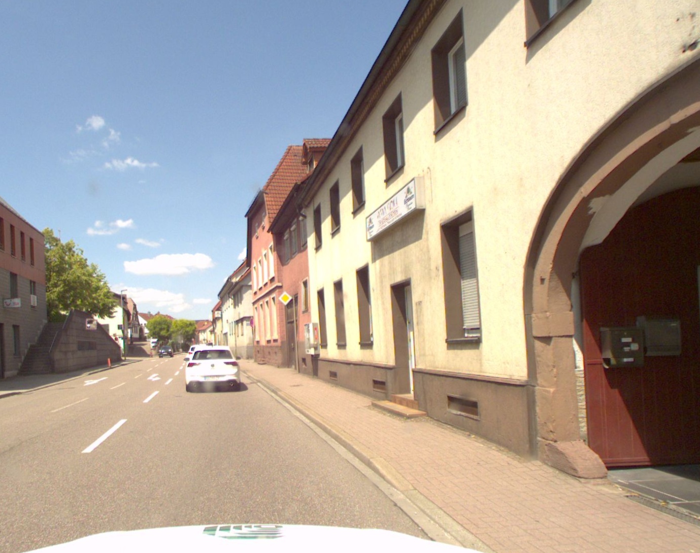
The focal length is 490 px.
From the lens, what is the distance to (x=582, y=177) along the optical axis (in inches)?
209

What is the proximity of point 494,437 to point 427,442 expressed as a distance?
0.79 meters

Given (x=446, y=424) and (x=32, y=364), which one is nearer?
(x=446, y=424)

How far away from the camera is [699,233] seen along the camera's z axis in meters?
6.39

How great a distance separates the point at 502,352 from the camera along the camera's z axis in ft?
20.9

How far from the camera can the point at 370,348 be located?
36.3 ft

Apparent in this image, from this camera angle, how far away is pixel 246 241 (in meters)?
32.6

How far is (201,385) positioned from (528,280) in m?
10.7

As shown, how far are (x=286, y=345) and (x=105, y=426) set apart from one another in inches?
624

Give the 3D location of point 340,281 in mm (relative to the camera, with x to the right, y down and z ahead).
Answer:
(-342, 165, 13151)

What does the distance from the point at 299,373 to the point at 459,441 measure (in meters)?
13.2

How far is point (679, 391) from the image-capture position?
19.7 ft

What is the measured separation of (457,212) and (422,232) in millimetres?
1106

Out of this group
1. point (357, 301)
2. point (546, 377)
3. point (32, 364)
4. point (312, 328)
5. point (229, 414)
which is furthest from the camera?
point (32, 364)

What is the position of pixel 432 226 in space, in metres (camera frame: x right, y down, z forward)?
(1.15, -0.71, 8.12)

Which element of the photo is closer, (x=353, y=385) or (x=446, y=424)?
(x=446, y=424)

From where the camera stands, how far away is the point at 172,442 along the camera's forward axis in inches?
274

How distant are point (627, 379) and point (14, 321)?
1126 inches

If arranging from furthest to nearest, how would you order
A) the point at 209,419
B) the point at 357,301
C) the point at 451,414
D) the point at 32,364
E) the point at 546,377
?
1. the point at 32,364
2. the point at 357,301
3. the point at 209,419
4. the point at 451,414
5. the point at 546,377

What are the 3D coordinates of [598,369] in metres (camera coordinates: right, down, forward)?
(2.49, 1.00, 5.80)

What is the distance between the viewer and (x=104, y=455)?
6043 millimetres

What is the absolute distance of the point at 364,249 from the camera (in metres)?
11.3

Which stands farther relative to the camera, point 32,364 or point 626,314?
point 32,364
